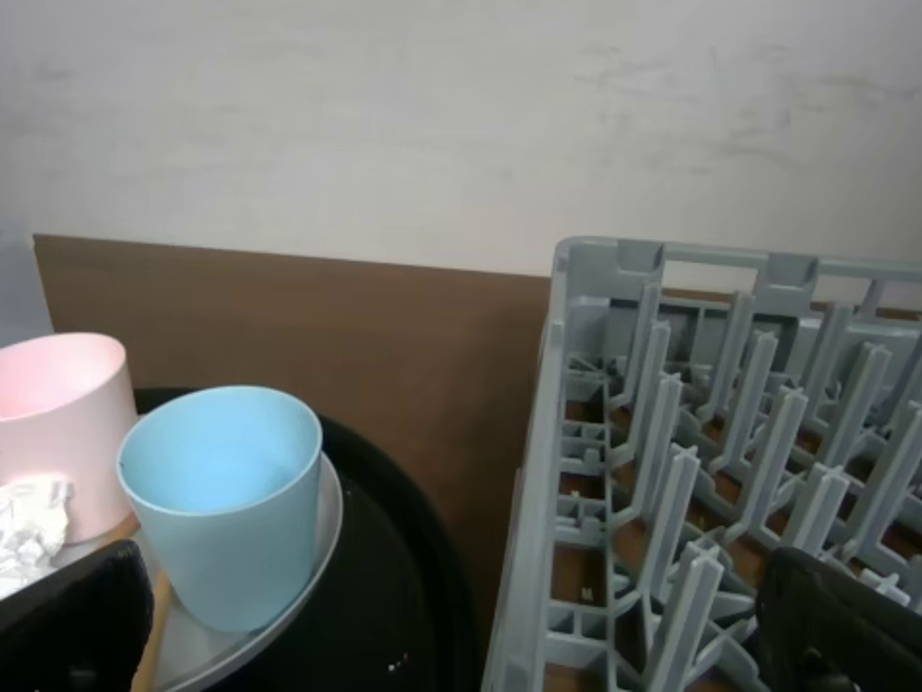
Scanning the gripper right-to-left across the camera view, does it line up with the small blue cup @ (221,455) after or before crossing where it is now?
After.
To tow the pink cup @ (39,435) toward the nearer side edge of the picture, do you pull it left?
Yes.
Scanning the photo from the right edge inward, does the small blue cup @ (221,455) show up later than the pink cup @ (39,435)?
No.
